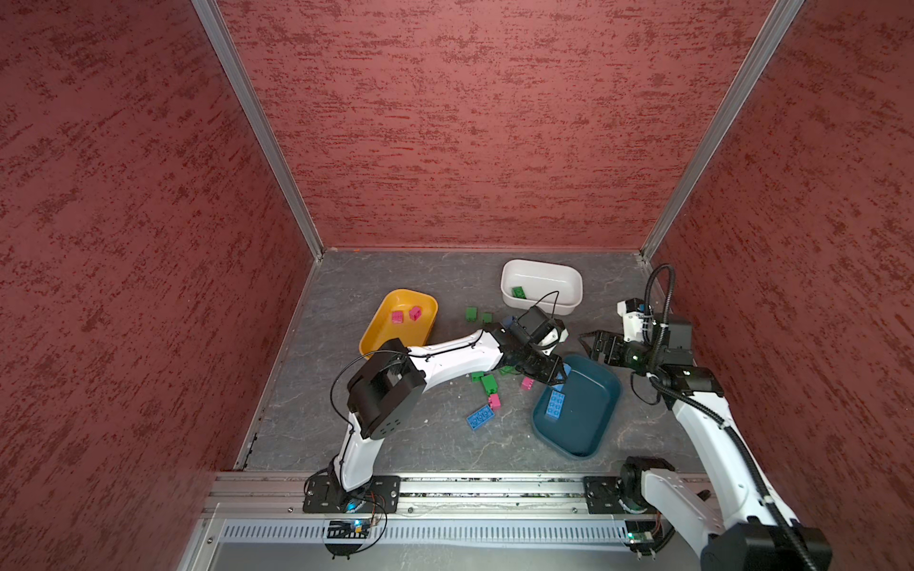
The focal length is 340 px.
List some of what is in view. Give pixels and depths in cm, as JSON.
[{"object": "green brick", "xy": [490, 387], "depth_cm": 88.8}]
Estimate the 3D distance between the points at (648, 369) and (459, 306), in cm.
57.4
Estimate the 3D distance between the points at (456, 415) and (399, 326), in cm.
30.8
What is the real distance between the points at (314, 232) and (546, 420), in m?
0.972
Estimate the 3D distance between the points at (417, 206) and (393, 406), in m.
0.783
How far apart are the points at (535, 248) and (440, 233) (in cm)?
35.7
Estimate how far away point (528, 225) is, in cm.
119.8
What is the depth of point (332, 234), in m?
1.240
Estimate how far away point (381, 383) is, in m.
0.524
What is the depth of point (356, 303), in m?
1.096
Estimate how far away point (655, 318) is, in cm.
64.1
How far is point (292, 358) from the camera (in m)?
0.975
